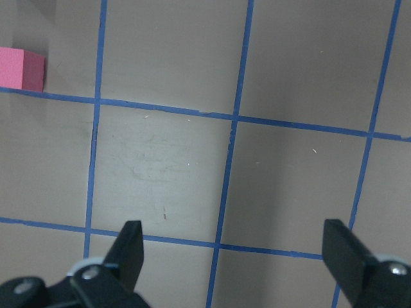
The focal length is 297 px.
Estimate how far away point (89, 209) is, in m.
0.53
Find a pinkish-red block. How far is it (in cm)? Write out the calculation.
Position in the image: (21, 68)
Endpoints: (19, 89), (23, 50)
Span in pixels = √((23 - 19)² + (89 - 50)²) = 39 px
Actual span ≈ 5.8 cm
Depth = focal length · actual span / span in pixels = 297 · 5.8 / 39 = 44.2 cm
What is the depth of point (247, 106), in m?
0.51
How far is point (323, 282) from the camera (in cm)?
54.8
